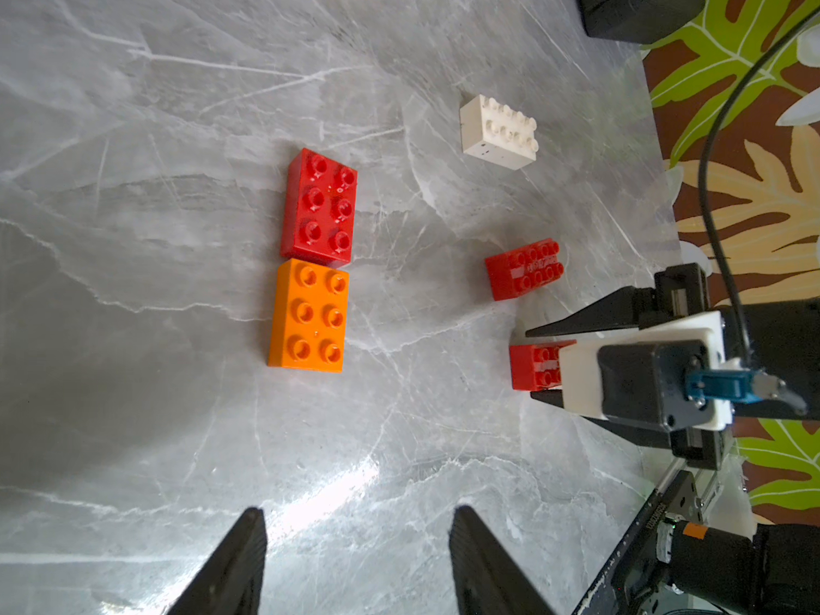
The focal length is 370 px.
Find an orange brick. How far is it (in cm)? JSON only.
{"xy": [310, 309], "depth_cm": 17.1}
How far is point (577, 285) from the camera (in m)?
0.350
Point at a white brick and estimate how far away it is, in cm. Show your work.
Position in the image: (499, 139)
Endpoints: (460, 119), (537, 146)
Size in the image = √((537 − 460)² + (146 − 119)²) = 82 px
True size ≈ 6.5 cm
Depth = focal length × true size / size in the image = 370 × 6.5 / 82 = 29.3 cm
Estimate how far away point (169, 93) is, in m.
0.167
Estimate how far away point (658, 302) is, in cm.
21.9
